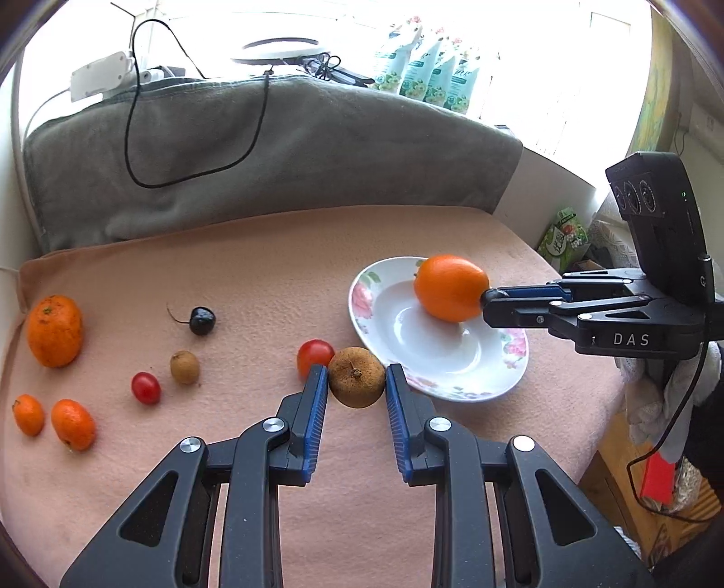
The estimated depth of point (470, 443) from the camera is 7 centimeters.
The segment joining the brown fruit seen at (356, 376) and the blanket seen at (254, 272) has a length of 21 centimeters.
Looking through the camera, the blanket seen at (254, 272) is about 28 centimeters away.
As far as I can tell, the brown fruit seen at (356, 376) is 11 centimeters from the camera.
The depth gap between point (384, 245) and the farther point (580, 170) is 97 centimeters.
Seen from the camera, point (141, 162) lies at a depth of 21 centimeters.
Looking through the camera, point (285, 238) is about 33 centimeters away.
Straight-line distance, point (141, 162) to point (384, 245): 32 centimeters.
